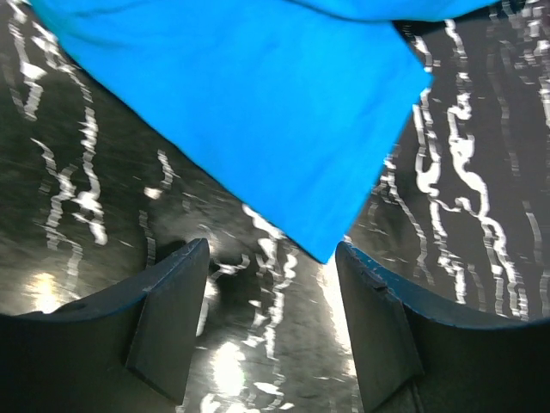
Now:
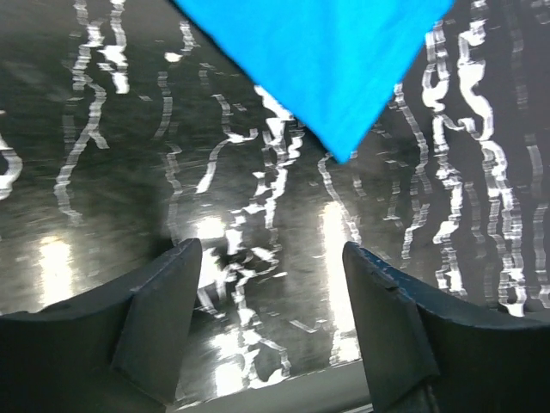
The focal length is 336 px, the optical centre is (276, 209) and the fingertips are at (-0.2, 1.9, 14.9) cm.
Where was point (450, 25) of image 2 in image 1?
[437, 103]
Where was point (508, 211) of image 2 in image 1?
[513, 285]
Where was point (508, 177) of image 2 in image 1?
[508, 253]
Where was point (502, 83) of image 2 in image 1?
[494, 154]
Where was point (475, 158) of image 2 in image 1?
[475, 237]
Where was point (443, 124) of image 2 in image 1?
[439, 209]
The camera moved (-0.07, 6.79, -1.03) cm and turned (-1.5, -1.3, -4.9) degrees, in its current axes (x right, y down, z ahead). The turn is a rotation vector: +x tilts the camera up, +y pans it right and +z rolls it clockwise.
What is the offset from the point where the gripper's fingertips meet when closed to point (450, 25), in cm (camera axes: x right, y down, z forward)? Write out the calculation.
Same point in image 1: (437, 103)
Lens distortion: small
Corrected for the turn = (437, 103) rotated by (1.5, 1.3, 4.9) degrees = (457, 107)
Disparity in y = 107 − 25 = 82 px
Pixels from centre = 107 − 209 = -102 px
Depth = (focal length × move down − pixels from centre × move ahead) / disparity = (336 × 6.79 − (-102) × (-1.03)) / 82 = (2281.44 − 105.06) / 82 = 2176.38 / 82 = 26.5 cm
Right of the camera ≈ 13.9 cm
Down from the camera ≈ -14.7 cm
Offset = (right, down, depth) − fingertips = (13.9, -14.7, 26.5) − (-0.2, 1.9, 14.9) = (14.1, -16.6, 11.6) cm
Between the fingers? no
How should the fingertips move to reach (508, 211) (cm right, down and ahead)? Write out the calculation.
Same point in image 1: (513, 285)
Lens distortion: small
Corrected for the turn = (513, 285) rotated by (1.5, 1.3, 4.9) degrees = (516, 297)
Disparity in y = 297 − 211 = 86 px
Pixels from centre = 297 − 209 = 88 px
Depth = (focal length × move down − pixels from centre × move ahead) / disparity = (336 × 6.79 − 88 × (-1.03)) / 86 = (2281.44 − (-90.64)) / 86 = 2372.08 / 86 = 27.6 cm
Right of the camera ≈ 19.3 cm
Down from the camera ≈ 0.1 cm
Offset = (right, down, depth) − fingertips = (19.3, 0.1, 27.6) − (-0.2, 1.9, 14.9) = (19.5, -1.8, 12.7) cm
Between the fingers? no
